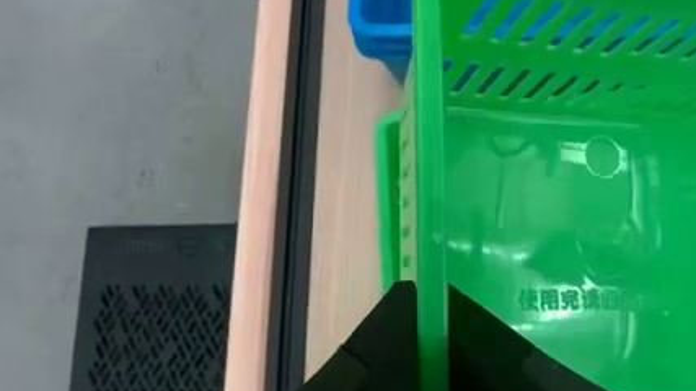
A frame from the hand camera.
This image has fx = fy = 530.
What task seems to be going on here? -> The gripper seems to be grasping the rim of a green plastic basket.
How far does the camera sit from the spot at pixel (269, 357) (cm)? -> 25.8
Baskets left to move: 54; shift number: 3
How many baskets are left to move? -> 54 baskets
Which is closer: the spot at pixel (541, 142), the spot at pixel (158, 258)? -> spot at pixel (541, 142)
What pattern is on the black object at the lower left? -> Rows of short slanted marks
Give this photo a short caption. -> Gripper at a green basket's edge
Distance from camera to the side wall at (434, 264): does it exceed 6cm? Yes or no? -> yes
What depth would a depth sensor at the camera report for the spot at pixel (678, 248) (cm)? -> 16.9
